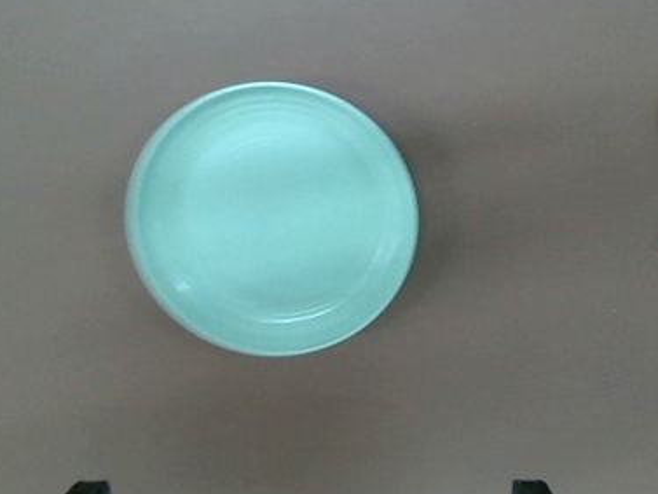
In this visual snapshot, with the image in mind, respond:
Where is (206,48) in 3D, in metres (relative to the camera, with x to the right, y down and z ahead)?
(-0.082, -0.134, 0.456)

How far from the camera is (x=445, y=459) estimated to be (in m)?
0.556

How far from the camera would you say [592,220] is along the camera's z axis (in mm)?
493

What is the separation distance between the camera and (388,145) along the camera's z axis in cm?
45.2

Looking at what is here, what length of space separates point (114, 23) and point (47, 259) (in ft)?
0.580

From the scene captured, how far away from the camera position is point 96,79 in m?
0.462

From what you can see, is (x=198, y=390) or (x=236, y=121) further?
(x=198, y=390)

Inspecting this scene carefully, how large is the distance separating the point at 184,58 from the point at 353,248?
0.576 feet

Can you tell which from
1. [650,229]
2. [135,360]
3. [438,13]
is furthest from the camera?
[135,360]

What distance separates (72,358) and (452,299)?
29.5cm

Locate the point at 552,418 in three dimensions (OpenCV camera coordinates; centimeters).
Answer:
(18.2, 14.0, 54.5)

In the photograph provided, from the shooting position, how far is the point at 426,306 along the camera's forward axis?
51.4cm

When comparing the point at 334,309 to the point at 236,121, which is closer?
the point at 236,121

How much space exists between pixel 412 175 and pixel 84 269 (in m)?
0.250

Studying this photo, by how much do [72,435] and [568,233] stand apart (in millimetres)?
418

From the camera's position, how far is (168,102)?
0.466 m

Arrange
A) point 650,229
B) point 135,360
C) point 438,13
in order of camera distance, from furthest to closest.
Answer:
point 135,360 → point 650,229 → point 438,13

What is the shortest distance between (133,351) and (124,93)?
7.67 inches

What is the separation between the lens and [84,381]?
533mm

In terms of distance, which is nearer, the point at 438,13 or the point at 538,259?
the point at 438,13

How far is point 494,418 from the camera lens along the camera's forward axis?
0.544m

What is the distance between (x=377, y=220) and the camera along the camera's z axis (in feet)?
1.582

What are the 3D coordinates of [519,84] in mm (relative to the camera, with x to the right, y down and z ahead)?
(132, -113, 463)
